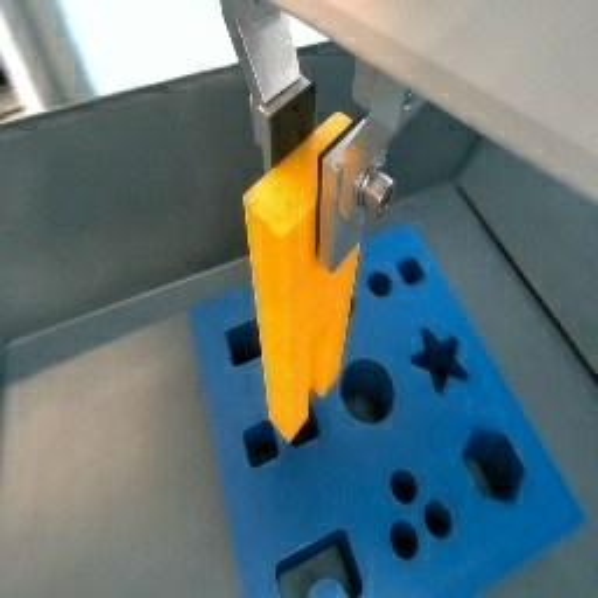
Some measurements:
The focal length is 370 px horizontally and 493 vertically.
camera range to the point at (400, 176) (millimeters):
438
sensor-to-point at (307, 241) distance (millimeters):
141
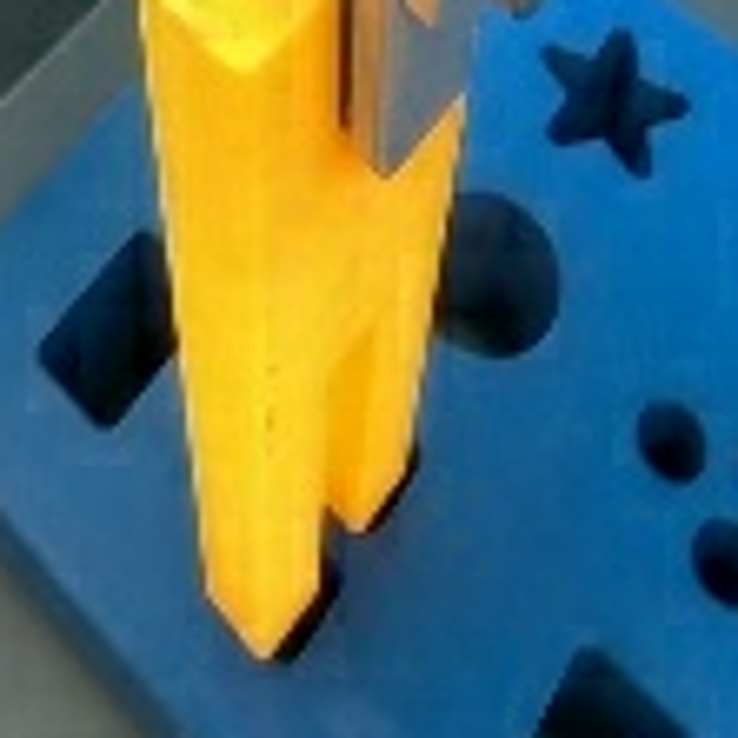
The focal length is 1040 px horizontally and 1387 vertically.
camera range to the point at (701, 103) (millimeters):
320
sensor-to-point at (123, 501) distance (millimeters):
253
